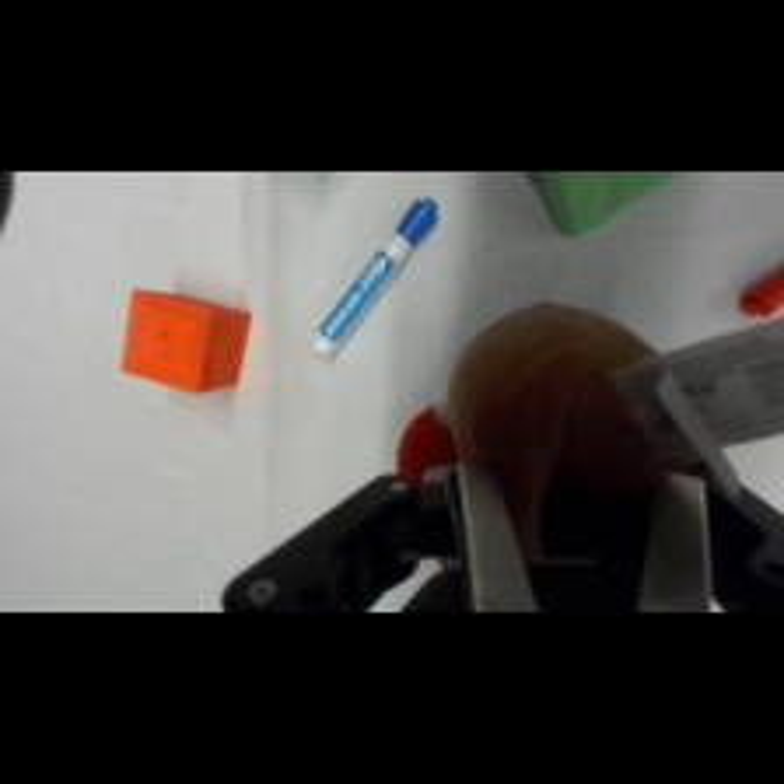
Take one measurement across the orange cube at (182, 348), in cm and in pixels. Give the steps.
Actual span ~ 5.6 cm
Edges: (175, 386), (192, 300)
Apparent span = sqrt((192 - 175)**2 + (386 - 300)**2) = 88 px
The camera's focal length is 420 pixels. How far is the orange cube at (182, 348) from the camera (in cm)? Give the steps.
Depth = focal length * actual span / apparent span = 420 * 5.6 / 88 = 26.7 cm
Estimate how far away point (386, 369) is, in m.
0.304
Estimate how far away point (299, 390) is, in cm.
31.6
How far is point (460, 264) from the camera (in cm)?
28.6
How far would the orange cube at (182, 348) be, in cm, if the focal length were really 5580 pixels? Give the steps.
Depth = focal length * actual span / apparent span = 5580 * 5.6 / 88 = 355.1 cm
